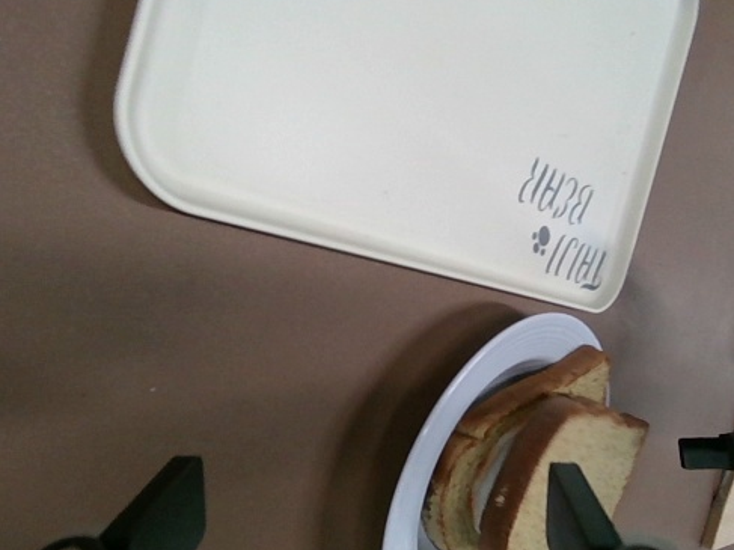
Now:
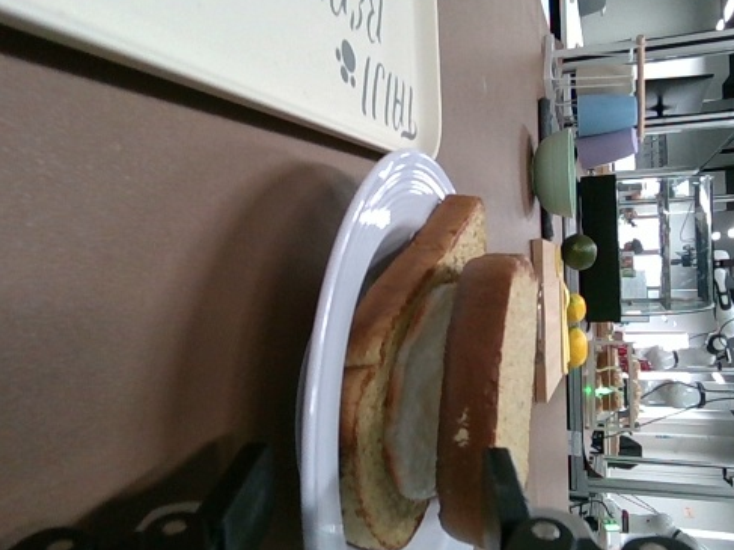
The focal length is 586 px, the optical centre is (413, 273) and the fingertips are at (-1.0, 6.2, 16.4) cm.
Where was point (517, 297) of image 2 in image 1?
[578, 432]
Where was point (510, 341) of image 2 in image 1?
[556, 457]
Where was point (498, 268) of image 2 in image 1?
[560, 409]
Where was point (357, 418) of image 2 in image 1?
[455, 465]
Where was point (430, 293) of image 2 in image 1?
[538, 408]
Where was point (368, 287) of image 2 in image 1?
[499, 389]
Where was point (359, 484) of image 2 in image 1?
[444, 505]
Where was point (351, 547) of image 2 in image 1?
[430, 543]
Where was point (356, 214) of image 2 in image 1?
[494, 344]
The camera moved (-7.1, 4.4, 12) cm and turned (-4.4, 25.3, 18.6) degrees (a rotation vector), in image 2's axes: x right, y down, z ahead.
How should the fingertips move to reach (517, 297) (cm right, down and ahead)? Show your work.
In image 1: (578, 432)
Lens distortion: small
Without the rotation = (578, 432) rotated by (4.4, -25.3, -18.6) degrees = (351, 363)
Parallax in x = 351 - 517 = -166 px
Pixels from centre = 351 - 413 = -62 px
Depth = (focal length * move right - pixels from centre * move ahead) / parallax = (586 * (-7.1) - (-62) * 12) / (-166) = (-4160.6 - (-744)) / (-166) = -3416.6 / (-166) = 20.6 cm
Right of the camera = (x - centre x) * depth / focal length = (517 - 413) * 20.6 / 586 = 3.7 cm
Down from the camera = (y - centre y) * depth / focal length = (297 - 273) * 20.6 / 586 = 0.8 cm
Offset = (right, down, depth) - fingertips = (3.7, 0.8, 20.6) - (-1.0, 6.2, 16.4) = (4.7, -5.4, 4.2) cm
Between the fingers? no
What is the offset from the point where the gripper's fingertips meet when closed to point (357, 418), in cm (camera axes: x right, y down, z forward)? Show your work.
In image 1: (455, 465)
Lens distortion: small
Without the rotation = (455, 465) rotated by (4.4, -25.3, -18.6) degrees = (248, 443)
Parallax in x = 248 - 357 = -109 px
Pixels from centre = 248 - 413 = -165 px
Depth = (focal length * move right - pixels from centre * move ahead) / parallax = (586 * (-7.1) - (-165) * 12) / (-109) = (-4160.6 - (-1980)) / (-109) = -2180.6 / (-109) = 20.0 cm
Right of the camera = (x - centre x) * depth / focal length = (357 - 413) * 20.0 / 586 = -1.9 cm
Down from the camera = (y - centre y) * depth / focal length = (418 - 273) * 20.0 / 586 = 4.9 cm
Offset = (right, down, depth) - fingertips = (-1.9, 4.9, 20.0) - (-1.0, 6.2, 16.4) = (-0.9, -1.3, 3.6) cm
Between the fingers? no
